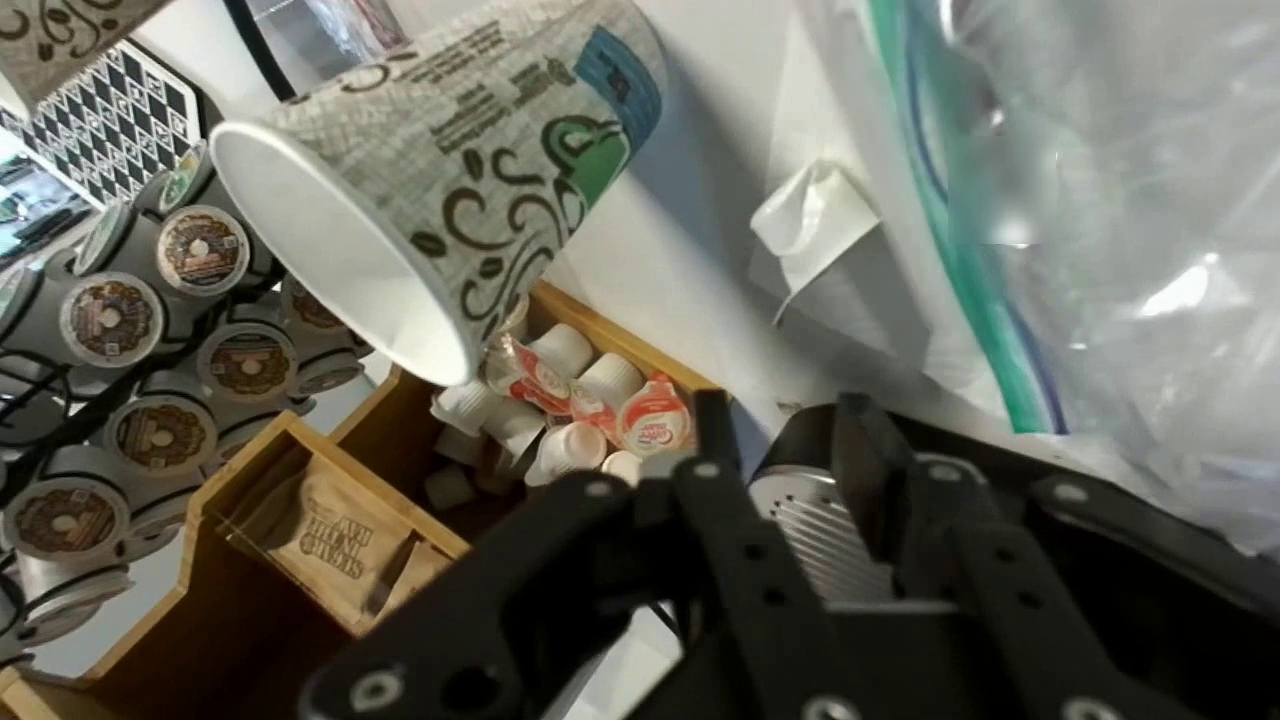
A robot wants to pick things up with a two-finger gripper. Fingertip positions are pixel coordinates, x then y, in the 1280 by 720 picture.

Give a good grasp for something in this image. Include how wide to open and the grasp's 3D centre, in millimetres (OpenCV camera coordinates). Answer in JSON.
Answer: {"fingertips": [[745, 177], [913, 239]], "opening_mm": 57, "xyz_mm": [55, -48, 224]}

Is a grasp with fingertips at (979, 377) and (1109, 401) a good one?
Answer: Yes

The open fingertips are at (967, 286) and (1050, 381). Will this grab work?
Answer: No

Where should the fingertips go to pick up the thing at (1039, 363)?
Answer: [[945, 328], [1082, 342]]

